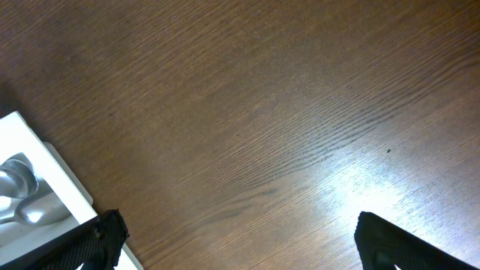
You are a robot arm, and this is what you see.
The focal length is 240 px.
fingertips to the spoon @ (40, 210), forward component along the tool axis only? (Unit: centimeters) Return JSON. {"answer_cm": 12.0}
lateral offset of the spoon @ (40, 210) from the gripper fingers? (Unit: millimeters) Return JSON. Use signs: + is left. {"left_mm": 204}
